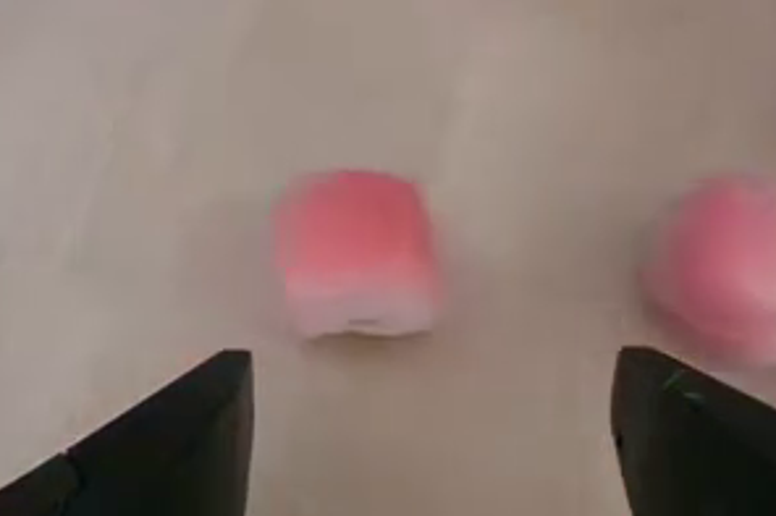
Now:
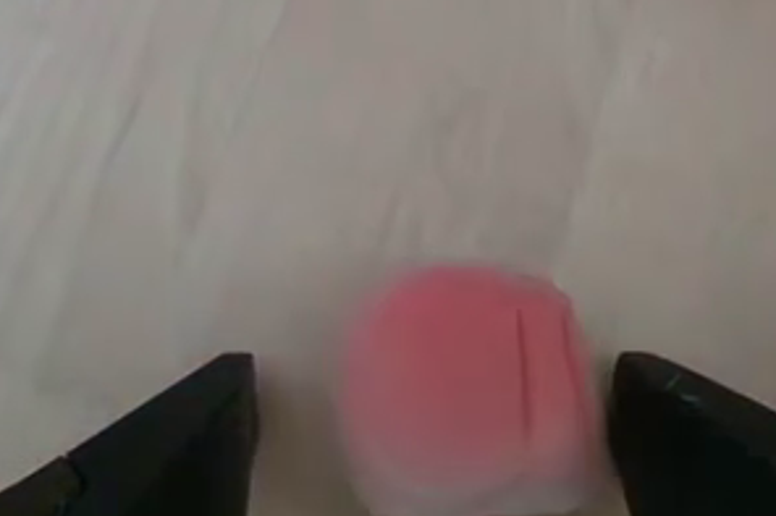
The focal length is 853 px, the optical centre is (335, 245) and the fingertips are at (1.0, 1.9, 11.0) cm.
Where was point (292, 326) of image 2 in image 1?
[241, 227]
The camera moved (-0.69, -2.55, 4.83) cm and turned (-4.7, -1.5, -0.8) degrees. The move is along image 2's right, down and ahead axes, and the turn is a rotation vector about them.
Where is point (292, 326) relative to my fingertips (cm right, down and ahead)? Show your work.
Match in image 1: (241, 227)
Lens distortion: small
With the camera's turn undone = (241, 227) rotated by (4.7, 1.5, 0.8) degrees = (264, 156)
Shift in y = 156 − 326 = -170 px
Pixels from centre = 156 − 245 = -89 px
Depth = (focal length × move down − pixels from centre × move ahead) / shift = (853 × (-2.55) − (-89) × 4.83) / (-170) = (-2175.15 − (-429.87)) / (-170) = -1745.28 / (-170) = 10.3 cm
Right of the camera = (x − centre x) × depth / focal length = (292 − 335) × 10.3 / 853 = -0.5 cm
Down from the camera = (y − centre y) × depth / focal length = (326 − 245) × 10.3 / 853 = 1.0 cm
From the fingertips = (right, down, depth) − fingertips = (-0.5, 1.0, 10.3) − (1.0, 1.9, 11.0) = (-1.5, -0.9, -0.7) cm
Between the fingers? maybe
